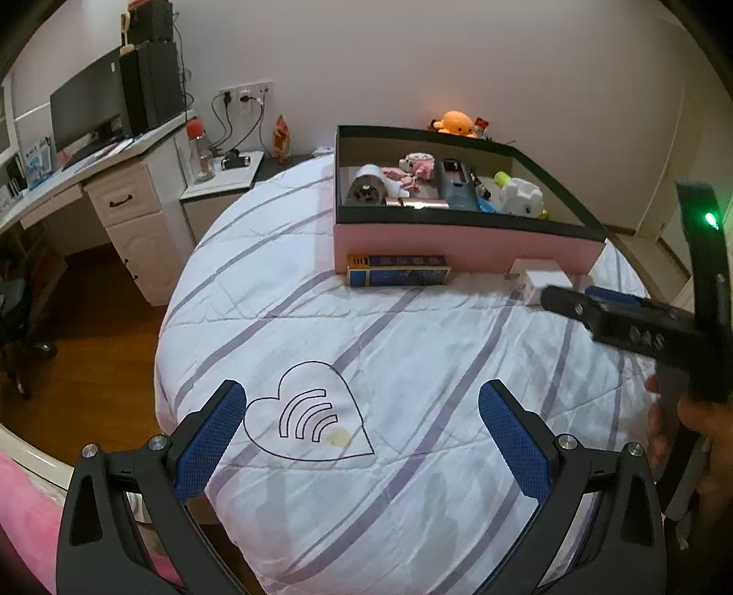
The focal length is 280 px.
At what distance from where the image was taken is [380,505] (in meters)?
0.11

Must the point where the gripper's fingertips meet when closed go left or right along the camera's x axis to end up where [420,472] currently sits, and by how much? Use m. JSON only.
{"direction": "right", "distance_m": 0.032}

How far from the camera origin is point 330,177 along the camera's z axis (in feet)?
1.11

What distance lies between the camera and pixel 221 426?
8.4 centimetres

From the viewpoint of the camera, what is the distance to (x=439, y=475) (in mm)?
123

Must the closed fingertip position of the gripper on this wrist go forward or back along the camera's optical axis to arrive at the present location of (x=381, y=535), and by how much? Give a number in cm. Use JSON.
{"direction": "back", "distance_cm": 2.9}

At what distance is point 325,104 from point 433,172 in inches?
41.36

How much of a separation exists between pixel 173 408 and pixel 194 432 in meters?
0.11

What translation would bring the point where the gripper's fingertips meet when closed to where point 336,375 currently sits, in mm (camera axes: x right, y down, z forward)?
(-13, 9, 31)

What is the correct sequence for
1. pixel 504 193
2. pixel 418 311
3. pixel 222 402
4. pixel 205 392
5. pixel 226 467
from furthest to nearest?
pixel 504 193 > pixel 418 311 > pixel 205 392 > pixel 226 467 > pixel 222 402

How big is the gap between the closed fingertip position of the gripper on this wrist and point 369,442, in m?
0.04

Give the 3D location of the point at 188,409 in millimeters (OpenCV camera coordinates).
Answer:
(-103, 66, 139)

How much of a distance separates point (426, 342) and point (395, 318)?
0.090 ft

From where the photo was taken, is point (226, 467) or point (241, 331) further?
point (241, 331)

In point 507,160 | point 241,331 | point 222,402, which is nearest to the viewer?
point 222,402

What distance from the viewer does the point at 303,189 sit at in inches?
12.27

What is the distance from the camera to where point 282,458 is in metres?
0.13

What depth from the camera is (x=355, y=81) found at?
3.188ft

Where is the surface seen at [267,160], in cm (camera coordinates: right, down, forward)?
(-42.7, -65.1, 114.4)

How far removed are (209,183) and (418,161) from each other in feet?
3.10

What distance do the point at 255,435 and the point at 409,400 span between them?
0.09m

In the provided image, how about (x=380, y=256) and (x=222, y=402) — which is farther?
(x=380, y=256)

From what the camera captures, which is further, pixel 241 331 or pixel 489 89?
pixel 489 89

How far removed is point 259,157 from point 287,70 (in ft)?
1.40

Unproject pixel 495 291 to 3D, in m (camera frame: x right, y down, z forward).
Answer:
(0.114, -0.008, 0.217)

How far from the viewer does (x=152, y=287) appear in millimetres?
980

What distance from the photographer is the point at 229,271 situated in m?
0.21
